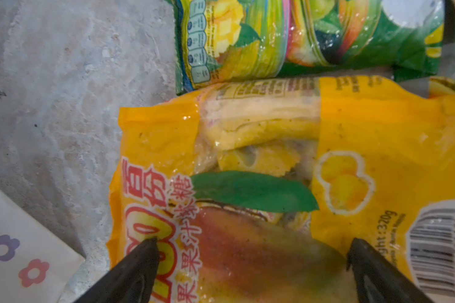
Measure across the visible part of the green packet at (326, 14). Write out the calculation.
Actual span: about 13.6 cm
Edge pixels: (174, 14), (444, 14)
Apparent span = 444 - 174 = 270 px
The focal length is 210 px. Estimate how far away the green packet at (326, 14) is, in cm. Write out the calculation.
Distance from the camera = focal length * actual span / apparent span = 210 * 13.6 / 270 = 10.6 cm
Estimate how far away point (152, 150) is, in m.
0.082
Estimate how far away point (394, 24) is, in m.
0.097
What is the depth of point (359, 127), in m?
0.076
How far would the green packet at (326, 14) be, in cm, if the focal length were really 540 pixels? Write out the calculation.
Distance from the camera = focal length * actual span / apparent span = 540 * 13.6 / 270 = 27.2 cm
